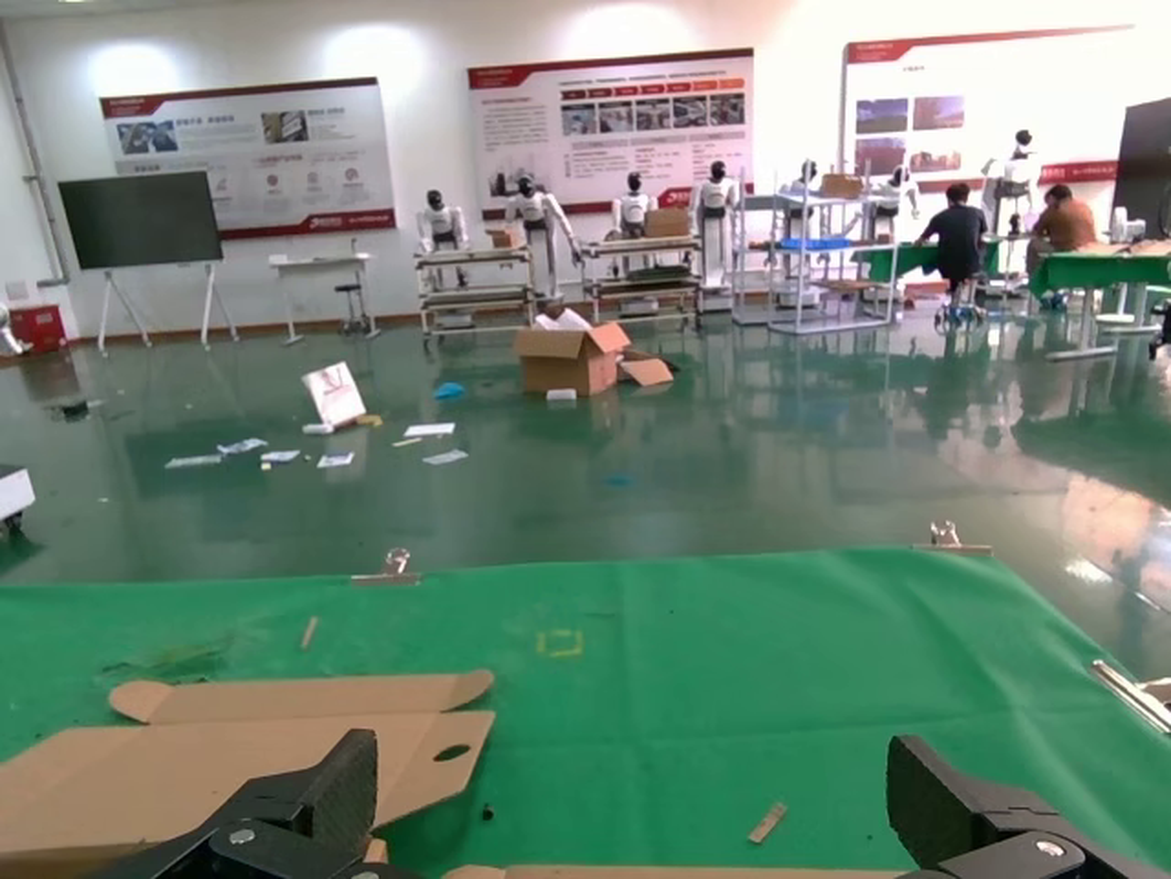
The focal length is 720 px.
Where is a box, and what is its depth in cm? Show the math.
Pixel: (568, 358)
Edge pixels: (523, 364), (616, 358)
Span in pixels = sqrt((616 - 523)^2 + (364 - 358)^2) = 93 px
True span: about 56.0 cm
Distance = focal length * true span / span in pixels = 720 * 56.0 / 93 = 433.5 cm
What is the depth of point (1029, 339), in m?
5.87
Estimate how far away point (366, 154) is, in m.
6.47
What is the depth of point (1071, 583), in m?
2.34
